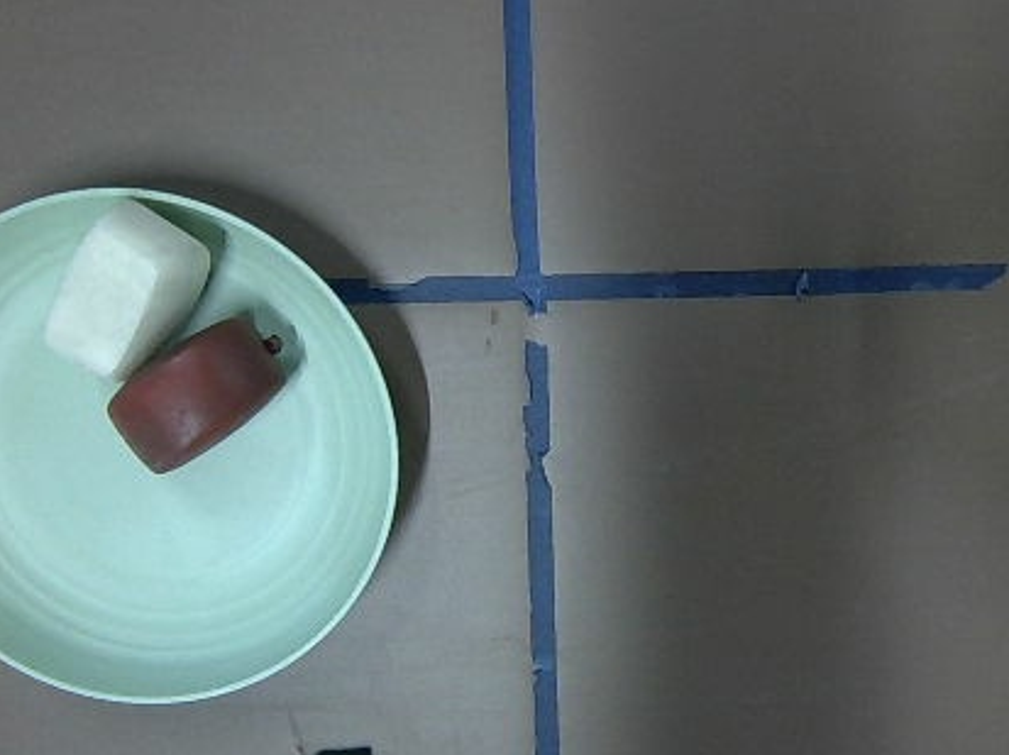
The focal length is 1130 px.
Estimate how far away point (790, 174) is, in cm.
43.6
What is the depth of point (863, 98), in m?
0.432
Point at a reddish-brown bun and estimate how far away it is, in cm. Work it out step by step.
Pixel: (196, 397)
Endpoints: (127, 444), (266, 340)
Size in the image = √((266 - 127)² + (444 - 340)²) = 174 px
Physical size ≈ 6.1 cm
Depth = focal length × physical size / size in the image = 1130 × 6.1 / 174 = 39.6 cm
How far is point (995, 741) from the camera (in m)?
0.473
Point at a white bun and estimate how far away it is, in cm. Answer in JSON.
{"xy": [123, 284], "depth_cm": 39.5}
